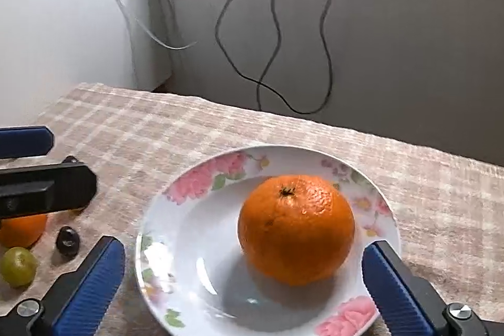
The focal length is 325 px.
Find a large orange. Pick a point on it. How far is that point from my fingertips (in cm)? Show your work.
Where the fingertips would meet: at (243, 243), depth ≈ 12.9 cm
Large orange: at (296, 228), depth ≈ 17.5 cm
Forward = object depth - fingertip depth = 17.5 - 12.9 = 4.6 cm
Right of the fingertips ≈ 2.9 cm
Down from the fingertips ≈ 0.5 cm
Straight-line distance = √(forward² + right² + down²) = √(4.6² + 2.9² + 0.5²) = 5.5 cm
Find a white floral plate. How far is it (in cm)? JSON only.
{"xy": [198, 258], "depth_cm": 22.3}
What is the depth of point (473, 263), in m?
0.194
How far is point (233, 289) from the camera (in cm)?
20.5
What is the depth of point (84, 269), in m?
0.087
